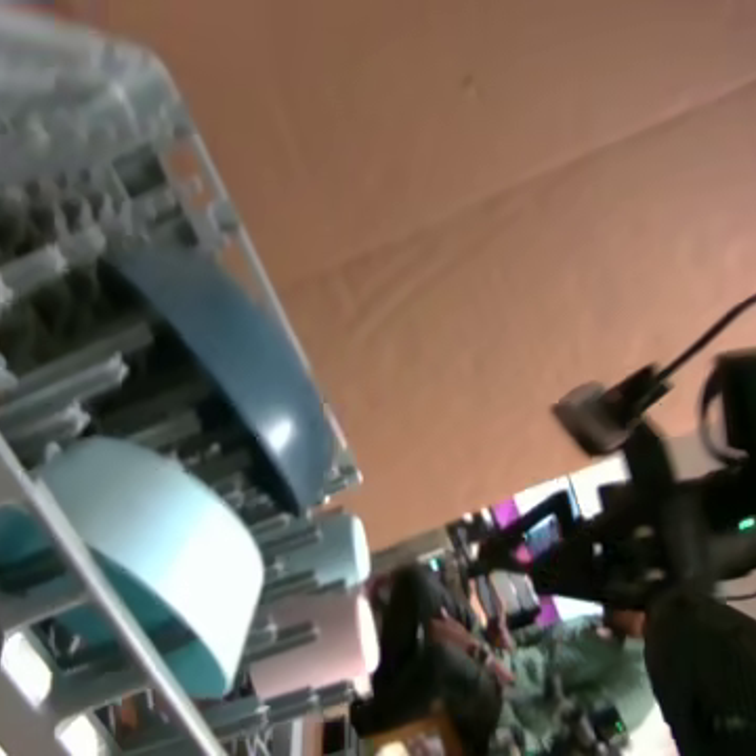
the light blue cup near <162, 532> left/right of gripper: left
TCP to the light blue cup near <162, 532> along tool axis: 113 millimetres
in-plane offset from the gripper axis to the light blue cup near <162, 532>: left by 55 millimetres and down by 75 millimetres
